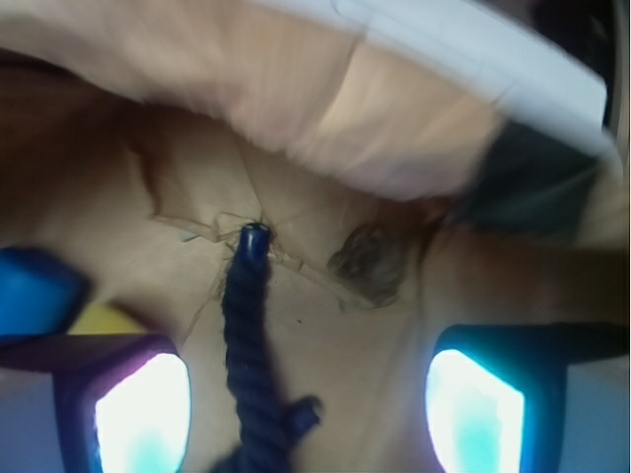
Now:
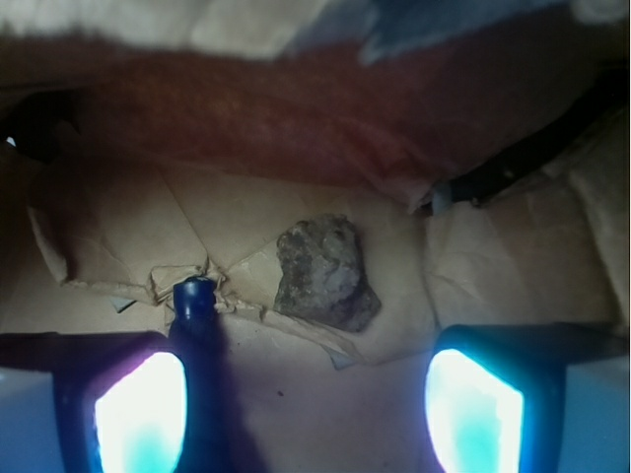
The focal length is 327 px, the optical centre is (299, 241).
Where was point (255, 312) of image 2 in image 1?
[296, 265]
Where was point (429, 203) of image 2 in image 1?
[438, 215]
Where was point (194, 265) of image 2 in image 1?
[251, 217]
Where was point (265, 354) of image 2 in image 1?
[294, 293]
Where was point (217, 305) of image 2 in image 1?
[269, 255]
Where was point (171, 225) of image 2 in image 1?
[235, 179]
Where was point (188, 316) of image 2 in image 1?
[246, 258]
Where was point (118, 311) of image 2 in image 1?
[183, 241]
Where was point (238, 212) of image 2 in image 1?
[291, 181]
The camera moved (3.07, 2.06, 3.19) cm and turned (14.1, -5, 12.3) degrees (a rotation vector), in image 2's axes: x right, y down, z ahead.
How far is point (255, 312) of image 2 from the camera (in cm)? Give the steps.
Same point in image 1: (296, 265)
Lens distortion: small
Without the rotation = (296, 265) rotated by (-14.1, 5, -12.3) degrees = (340, 346)
Shift in x = 340 - 255 = 85 px
Pixels from centre = 340 - 299 = 41 px
Depth = (focal length * move right - pixels from centre * move ahead) / shift = (327 * 3.07 - 41 * 3.19) / 85 = (1003.89 - 130.79) / 85 = 873.1 / 85 = 10.3 cm
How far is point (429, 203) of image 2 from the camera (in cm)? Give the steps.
Same point in image 1: (438, 215)
Lens distortion: small
Without the rotation = (438, 215) rotated by (-14.1, 5, -12.3) degrees = (472, 262)
Shift in y = 262 - 203 = 59 px
Pixels from centre = 262 - 241 = 21 px
Depth = (focal length * move down - pixels from centre * move ahead) / shift = (327 * 2.06 - 21 * 3.19) / 59 = (673.62 - 66.99) / 59 = 606.63 / 59 = 10.3 cm
